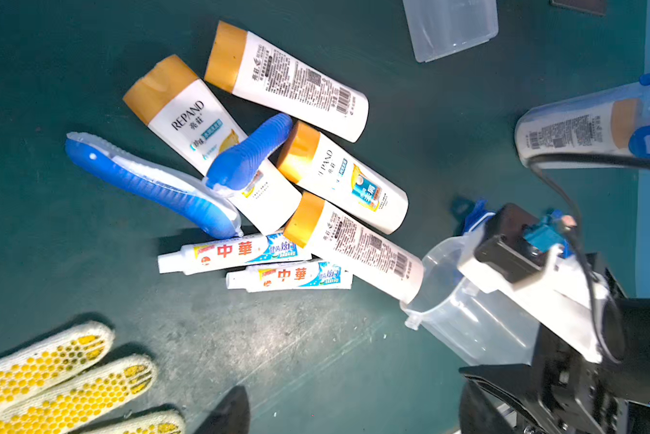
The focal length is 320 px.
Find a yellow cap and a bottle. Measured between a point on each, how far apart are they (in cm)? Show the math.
Yellow cap: pixel (226, 56), depth: about 20.7 cm
Bottle: pixel (252, 68), depth: about 21.4 cm
Offset across the image: about 1.5 cm
Depth offset = 21.4 - 20.7 = 0.7 cm
Distance = sqrt(offset across the image^2 + depth offset^2) = sqrt(1.5^2 + 0.7^2) = 1.7 cm
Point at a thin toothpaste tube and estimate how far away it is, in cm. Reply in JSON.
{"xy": [197, 258], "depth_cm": 21.5}
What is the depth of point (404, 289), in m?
0.29
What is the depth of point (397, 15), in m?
0.30
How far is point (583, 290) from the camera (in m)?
0.18
